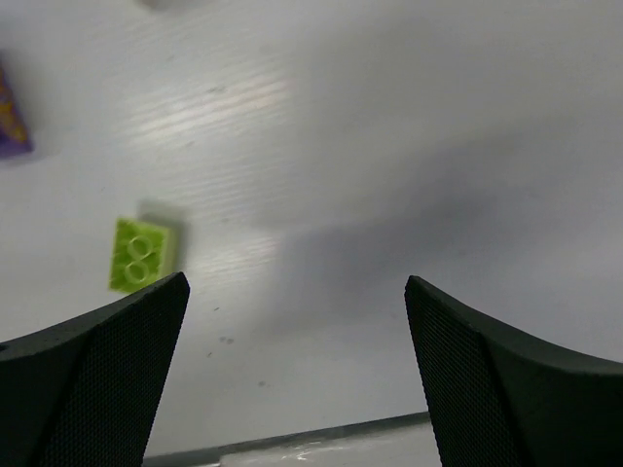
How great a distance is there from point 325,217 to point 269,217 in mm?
36

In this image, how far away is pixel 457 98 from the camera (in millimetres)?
217

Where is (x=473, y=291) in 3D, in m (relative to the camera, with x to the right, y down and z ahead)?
(0.104, 0.035, 0.242)

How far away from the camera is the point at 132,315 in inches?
4.13

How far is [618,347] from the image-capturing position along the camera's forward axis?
0.244 metres

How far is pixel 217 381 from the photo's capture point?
27.1cm

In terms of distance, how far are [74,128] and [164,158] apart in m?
0.060

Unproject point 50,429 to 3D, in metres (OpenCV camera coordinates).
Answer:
(-0.050, 0.037, 0.072)

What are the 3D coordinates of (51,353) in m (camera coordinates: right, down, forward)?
(-0.051, 0.023, 0.074)

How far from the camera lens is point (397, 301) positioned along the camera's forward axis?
24.7cm

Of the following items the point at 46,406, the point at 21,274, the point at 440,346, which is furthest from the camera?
the point at 21,274

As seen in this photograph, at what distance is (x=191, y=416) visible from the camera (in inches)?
11.01

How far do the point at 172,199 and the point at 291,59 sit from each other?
0.368ft

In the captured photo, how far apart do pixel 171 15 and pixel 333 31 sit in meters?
0.093

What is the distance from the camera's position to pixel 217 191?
239 millimetres

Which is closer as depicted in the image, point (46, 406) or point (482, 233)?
point (46, 406)

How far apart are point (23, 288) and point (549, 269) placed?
1.152ft

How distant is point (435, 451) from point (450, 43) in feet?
0.882

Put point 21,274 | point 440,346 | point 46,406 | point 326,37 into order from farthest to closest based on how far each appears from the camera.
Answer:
1. point 21,274
2. point 326,37
3. point 440,346
4. point 46,406

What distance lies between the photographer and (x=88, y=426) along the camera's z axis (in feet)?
0.276

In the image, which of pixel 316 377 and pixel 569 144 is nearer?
pixel 569 144

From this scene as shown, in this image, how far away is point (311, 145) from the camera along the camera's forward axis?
0.228m

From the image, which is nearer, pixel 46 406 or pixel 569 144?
pixel 46 406
